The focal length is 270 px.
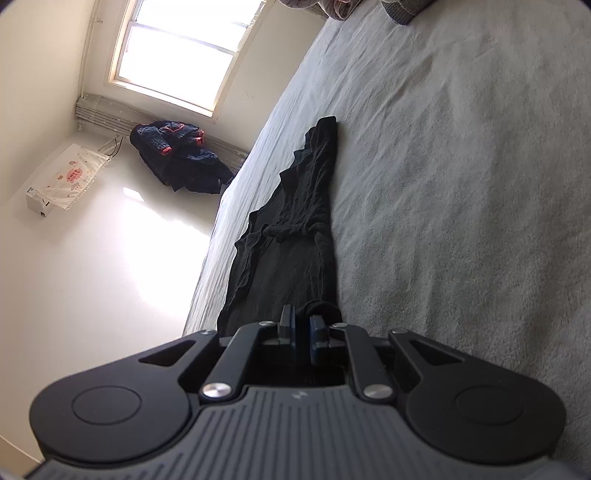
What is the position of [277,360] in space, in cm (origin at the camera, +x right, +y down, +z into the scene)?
(-0.7, 4.2, 9.3)

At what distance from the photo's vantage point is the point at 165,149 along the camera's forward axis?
2248 millimetres

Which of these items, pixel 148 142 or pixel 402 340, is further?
pixel 148 142

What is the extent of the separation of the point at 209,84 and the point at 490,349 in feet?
9.54

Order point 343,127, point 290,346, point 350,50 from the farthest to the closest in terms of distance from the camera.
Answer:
point 350,50
point 343,127
point 290,346

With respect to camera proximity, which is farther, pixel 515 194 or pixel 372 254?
pixel 372 254

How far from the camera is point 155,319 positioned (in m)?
1.78

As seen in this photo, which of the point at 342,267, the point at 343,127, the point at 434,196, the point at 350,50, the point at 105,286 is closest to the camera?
the point at 434,196

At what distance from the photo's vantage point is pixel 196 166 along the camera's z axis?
2402 mm

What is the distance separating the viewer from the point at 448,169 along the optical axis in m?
0.13

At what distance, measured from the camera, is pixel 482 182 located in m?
0.10

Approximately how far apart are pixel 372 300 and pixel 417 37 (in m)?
0.26

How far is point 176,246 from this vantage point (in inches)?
86.87

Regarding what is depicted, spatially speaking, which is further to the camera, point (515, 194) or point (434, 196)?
point (434, 196)

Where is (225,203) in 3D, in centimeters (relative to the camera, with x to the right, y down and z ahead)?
(-46.5, -26.4, 171.0)

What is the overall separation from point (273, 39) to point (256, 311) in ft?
7.88

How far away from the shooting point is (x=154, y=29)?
5.840ft

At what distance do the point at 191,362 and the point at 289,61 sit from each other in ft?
8.33

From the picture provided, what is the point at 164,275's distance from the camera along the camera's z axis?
200.8cm

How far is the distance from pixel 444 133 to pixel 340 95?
0.27 m

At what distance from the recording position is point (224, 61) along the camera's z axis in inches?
83.27

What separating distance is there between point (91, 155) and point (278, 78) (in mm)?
1956

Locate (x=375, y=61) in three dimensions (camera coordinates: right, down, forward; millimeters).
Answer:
(96, -226, 274)
